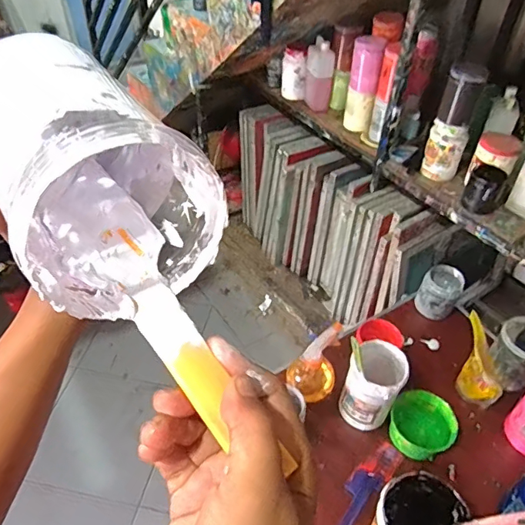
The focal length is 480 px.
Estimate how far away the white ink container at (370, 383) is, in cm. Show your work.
Opposite edges: (394, 345), (348, 424)
True size ~ 16.5 cm
Apparent size = sqrt((394 - 348)**2 + (424 - 345)**2) = 91 px
Depth = focal length * true size / apparent size = 480 * 16.5 / 91 = 87.0 cm
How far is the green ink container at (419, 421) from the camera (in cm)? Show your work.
Opposite edges: (420, 389), (420, 461)
True size ~ 13.1 cm
Apparent size = 461 - 389 = 72 px
Depth = focal length * true size / apparent size = 480 * 13.1 / 72 = 87.3 cm
